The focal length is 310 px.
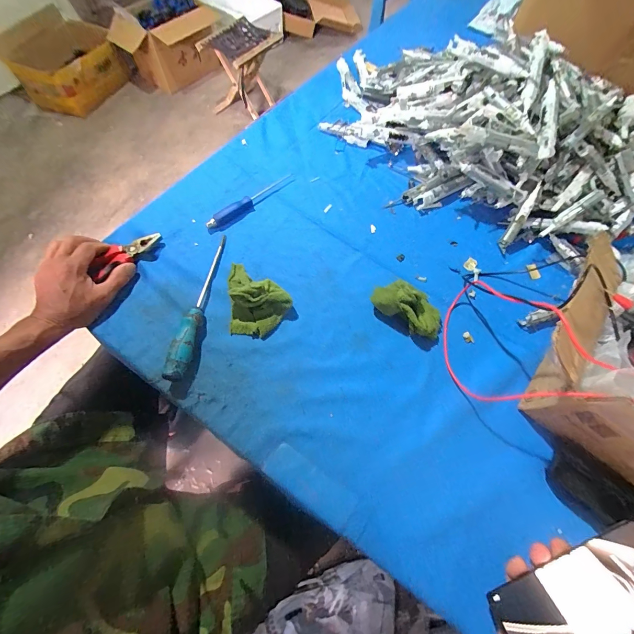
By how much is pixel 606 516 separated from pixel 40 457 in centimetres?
73.5

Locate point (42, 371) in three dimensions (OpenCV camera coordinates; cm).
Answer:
(-91.9, 18.1, 102.2)

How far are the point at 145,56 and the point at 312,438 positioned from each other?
2288 mm

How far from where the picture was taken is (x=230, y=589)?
0.41 m

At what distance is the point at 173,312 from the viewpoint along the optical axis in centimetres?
45.8

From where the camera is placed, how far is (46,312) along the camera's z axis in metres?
0.41

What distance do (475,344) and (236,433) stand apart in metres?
0.36

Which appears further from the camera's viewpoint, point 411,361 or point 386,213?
point 386,213

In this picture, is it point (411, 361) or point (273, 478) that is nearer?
point (273, 478)

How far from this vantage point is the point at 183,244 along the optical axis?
1.701 feet

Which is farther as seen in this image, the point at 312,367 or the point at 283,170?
the point at 283,170

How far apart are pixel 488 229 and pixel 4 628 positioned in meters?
0.72

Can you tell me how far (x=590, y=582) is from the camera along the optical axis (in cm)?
27.4

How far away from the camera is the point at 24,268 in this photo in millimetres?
1270

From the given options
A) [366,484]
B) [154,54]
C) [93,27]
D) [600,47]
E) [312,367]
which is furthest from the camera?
[93,27]

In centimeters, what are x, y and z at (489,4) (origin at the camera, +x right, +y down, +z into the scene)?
(47.5, -85.8, 83.9)

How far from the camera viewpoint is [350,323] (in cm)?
46.2

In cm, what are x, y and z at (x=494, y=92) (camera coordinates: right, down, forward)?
(30.2, -38.4, 52.2)

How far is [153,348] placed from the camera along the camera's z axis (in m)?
0.44

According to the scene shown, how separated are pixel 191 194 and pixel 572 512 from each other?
71.8 centimetres

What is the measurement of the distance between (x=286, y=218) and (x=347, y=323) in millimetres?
224

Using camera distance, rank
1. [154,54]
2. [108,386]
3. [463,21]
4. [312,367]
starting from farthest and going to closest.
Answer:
[154,54] > [463,21] > [108,386] > [312,367]

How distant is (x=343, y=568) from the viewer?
0.82 meters
